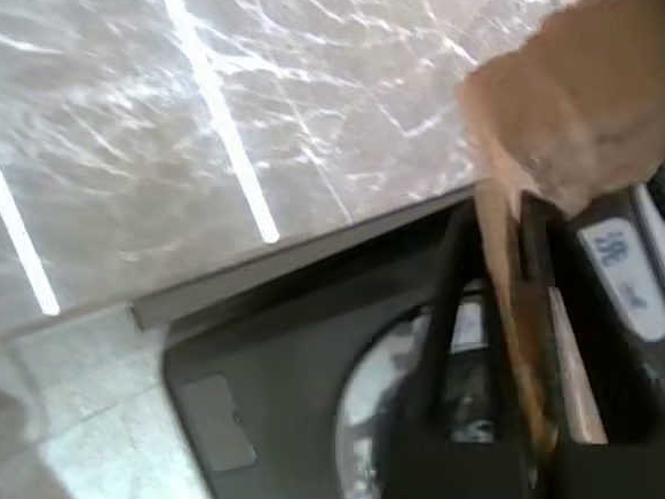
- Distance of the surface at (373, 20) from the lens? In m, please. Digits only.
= 0.542
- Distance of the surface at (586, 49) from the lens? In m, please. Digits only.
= 0.111
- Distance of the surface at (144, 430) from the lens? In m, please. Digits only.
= 1.338
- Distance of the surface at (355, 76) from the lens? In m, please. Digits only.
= 0.495
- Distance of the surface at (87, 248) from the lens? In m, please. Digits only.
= 0.298
